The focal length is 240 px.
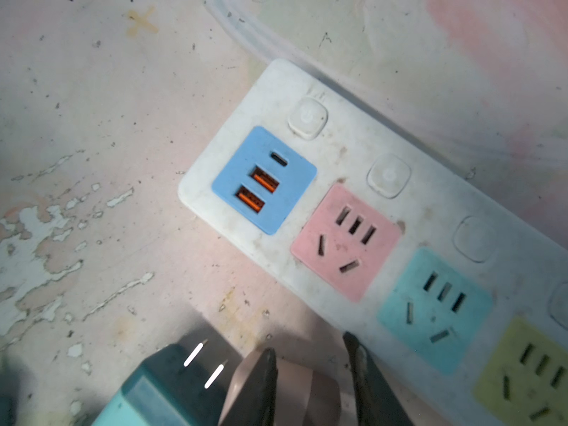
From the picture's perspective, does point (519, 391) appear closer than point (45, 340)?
Yes

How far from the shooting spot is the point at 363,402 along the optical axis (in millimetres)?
74

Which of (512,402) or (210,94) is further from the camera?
(210,94)

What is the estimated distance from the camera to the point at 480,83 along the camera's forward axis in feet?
0.44

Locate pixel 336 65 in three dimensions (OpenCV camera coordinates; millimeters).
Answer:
(33, -84, 147)

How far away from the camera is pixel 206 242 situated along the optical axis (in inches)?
5.37

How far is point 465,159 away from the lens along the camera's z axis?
126mm

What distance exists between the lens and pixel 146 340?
13.2 centimetres

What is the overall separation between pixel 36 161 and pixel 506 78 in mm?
282

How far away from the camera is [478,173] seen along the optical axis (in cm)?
12.4

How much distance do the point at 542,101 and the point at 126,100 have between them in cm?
24.9

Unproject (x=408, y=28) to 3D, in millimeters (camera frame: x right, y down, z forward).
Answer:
(78, -107, 145)

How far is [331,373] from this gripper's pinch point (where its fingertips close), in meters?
0.03

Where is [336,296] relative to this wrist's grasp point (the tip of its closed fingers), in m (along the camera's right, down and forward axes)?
(0.011, -0.022, 0.001)

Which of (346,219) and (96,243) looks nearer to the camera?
(346,219)

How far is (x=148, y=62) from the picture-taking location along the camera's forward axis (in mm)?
162

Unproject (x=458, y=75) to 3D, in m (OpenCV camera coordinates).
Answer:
(0.105, -0.077, 0.136)

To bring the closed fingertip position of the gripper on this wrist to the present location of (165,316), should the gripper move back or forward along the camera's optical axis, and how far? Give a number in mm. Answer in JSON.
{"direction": "forward", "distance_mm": 39}

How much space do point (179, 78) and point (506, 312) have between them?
202 millimetres

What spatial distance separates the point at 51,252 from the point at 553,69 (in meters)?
0.31

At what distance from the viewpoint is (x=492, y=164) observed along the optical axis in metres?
0.12

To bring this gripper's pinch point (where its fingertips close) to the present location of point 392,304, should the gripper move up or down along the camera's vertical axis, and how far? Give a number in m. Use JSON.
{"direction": "up", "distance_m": 0.020}

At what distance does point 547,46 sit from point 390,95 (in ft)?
0.33

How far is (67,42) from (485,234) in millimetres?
259

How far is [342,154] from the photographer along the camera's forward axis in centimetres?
10.5
